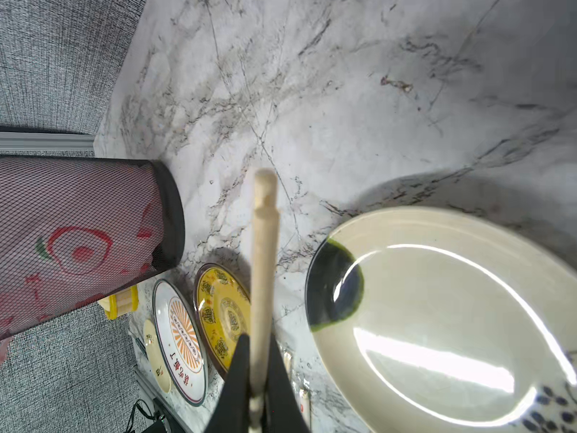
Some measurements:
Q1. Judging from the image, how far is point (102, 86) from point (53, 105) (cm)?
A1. 16.1 centimeters or so.

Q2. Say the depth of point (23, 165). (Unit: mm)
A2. 239 millimeters, roughly.

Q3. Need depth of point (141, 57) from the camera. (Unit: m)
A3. Maybe 0.370 meters.

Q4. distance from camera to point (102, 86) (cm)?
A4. The depth is 50.8 centimeters.

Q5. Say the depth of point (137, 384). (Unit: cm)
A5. I'd say 79.2 centimeters.

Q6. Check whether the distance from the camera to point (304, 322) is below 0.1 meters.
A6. no

